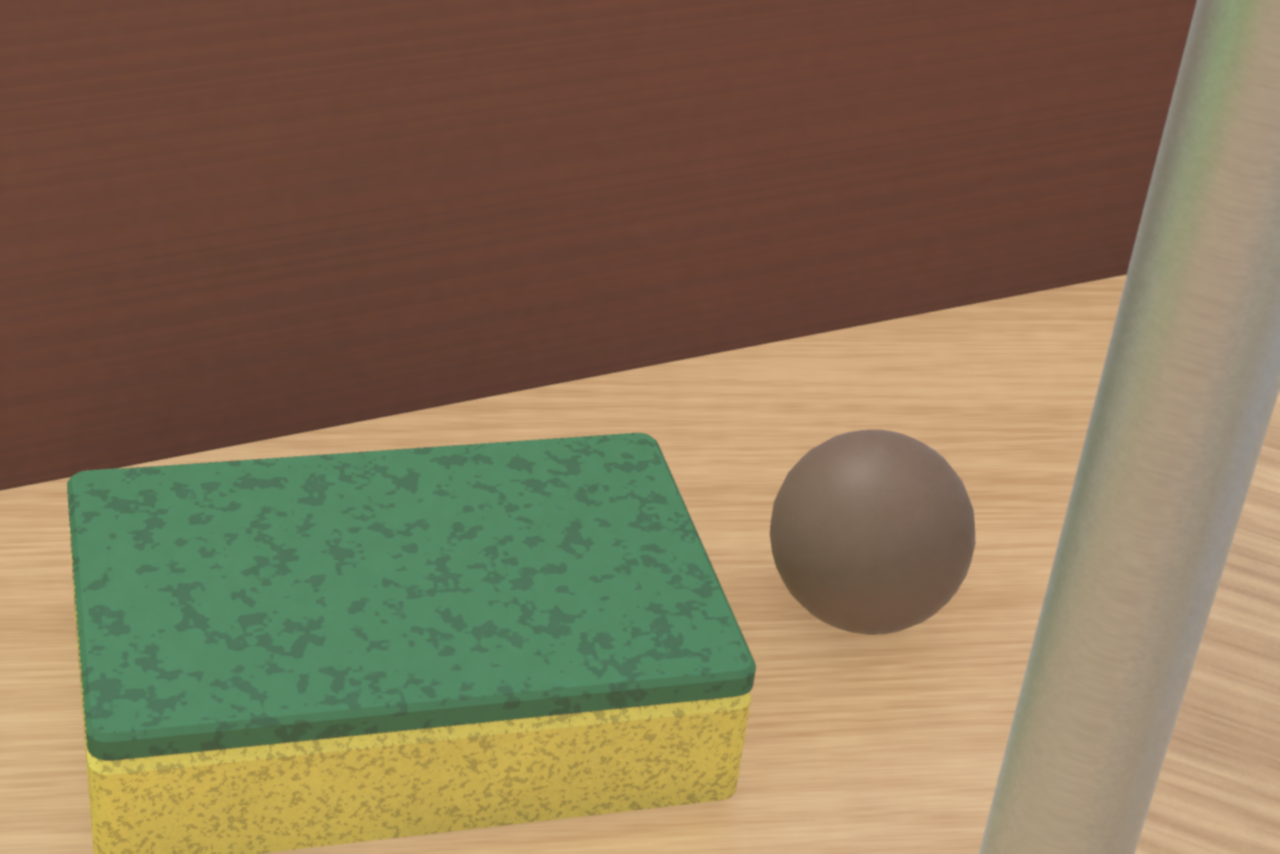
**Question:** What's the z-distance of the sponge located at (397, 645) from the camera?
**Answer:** 15 inches.

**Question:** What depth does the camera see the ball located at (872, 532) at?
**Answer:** 16 inches.

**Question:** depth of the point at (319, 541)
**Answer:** 15 inches.

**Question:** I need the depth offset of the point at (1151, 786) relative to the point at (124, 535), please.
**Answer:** -5 inches.

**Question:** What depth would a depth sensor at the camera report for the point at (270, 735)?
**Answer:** 14 inches.

